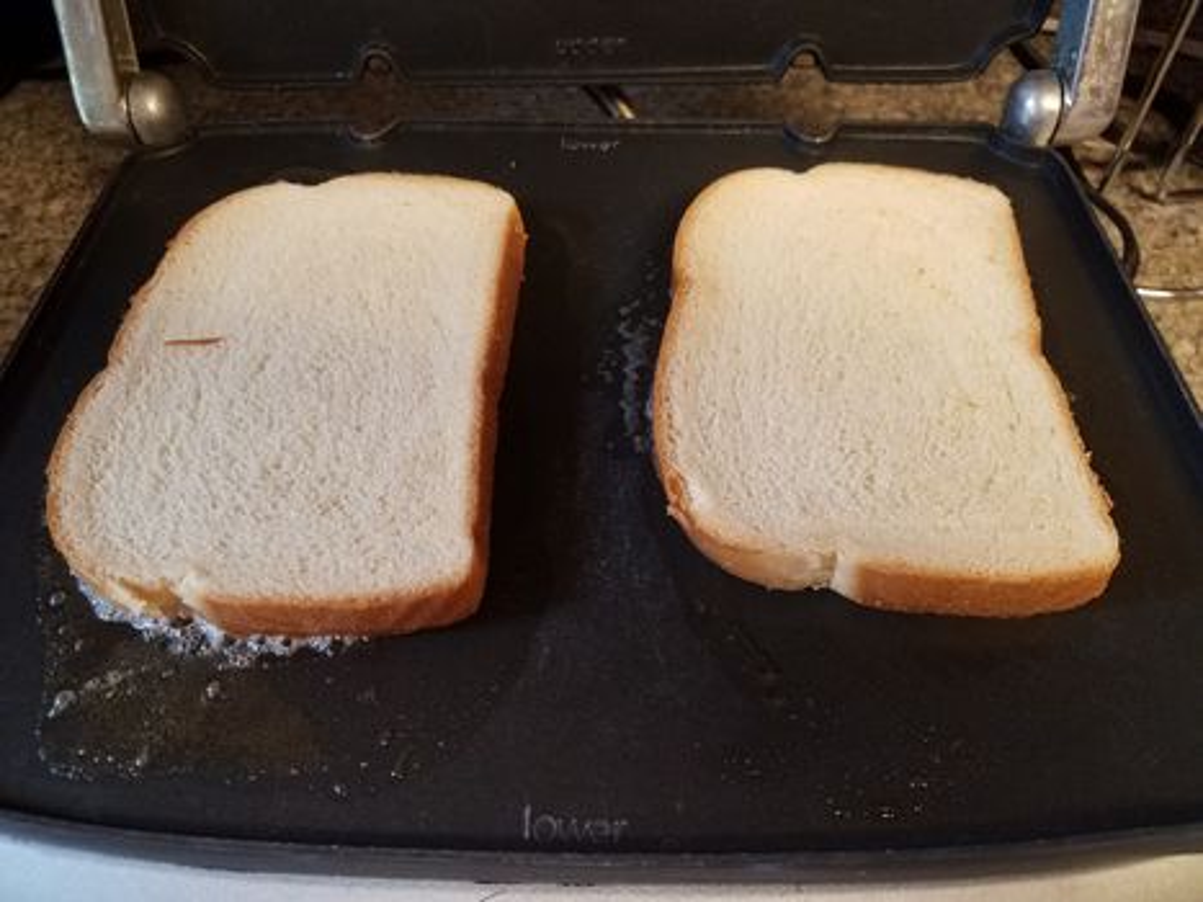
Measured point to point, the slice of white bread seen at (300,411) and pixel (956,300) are 16.7 cm apart.
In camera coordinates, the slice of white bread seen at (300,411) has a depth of 40.0 cm.
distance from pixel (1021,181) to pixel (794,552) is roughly 15.8 cm
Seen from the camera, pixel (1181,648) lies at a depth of 36.7 cm.
